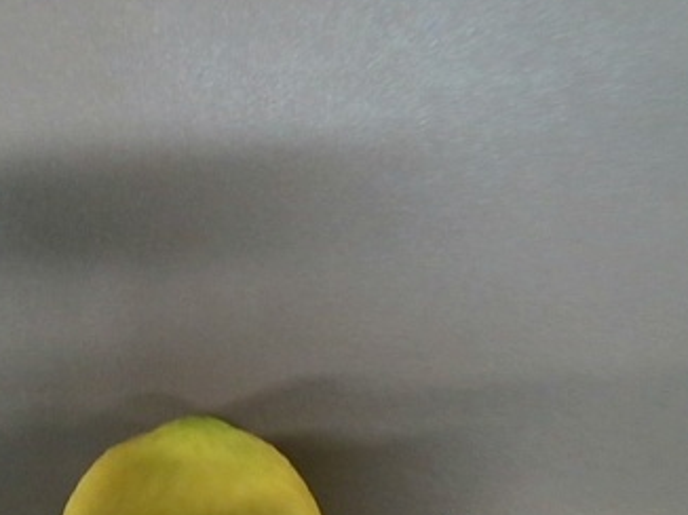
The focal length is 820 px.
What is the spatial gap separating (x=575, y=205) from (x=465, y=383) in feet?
0.17

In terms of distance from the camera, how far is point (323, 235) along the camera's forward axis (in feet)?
0.66

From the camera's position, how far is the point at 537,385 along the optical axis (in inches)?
8.35

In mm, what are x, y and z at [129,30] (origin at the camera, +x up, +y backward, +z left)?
(54, -188, 51)

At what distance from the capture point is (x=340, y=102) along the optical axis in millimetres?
196

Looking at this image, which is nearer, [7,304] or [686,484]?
[7,304]

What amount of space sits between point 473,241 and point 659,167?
0.05 metres

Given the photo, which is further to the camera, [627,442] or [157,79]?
[627,442]

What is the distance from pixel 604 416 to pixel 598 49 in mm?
91

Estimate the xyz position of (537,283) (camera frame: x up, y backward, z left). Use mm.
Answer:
(-6, -208, -47)

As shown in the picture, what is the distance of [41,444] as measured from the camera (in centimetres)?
20.4

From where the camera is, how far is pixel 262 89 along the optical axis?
7.61 inches

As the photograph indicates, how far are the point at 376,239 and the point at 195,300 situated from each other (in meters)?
0.05

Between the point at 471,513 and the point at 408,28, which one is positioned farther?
the point at 471,513

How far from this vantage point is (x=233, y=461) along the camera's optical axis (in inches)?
6.86

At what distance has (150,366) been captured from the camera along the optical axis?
203 mm

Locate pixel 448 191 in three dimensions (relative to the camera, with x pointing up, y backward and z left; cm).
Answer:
(1.6, -20.2, -2.5)

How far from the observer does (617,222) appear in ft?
0.68

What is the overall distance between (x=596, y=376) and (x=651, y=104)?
0.07m

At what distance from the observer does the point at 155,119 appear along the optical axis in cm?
19.2

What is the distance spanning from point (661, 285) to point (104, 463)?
5.53 inches
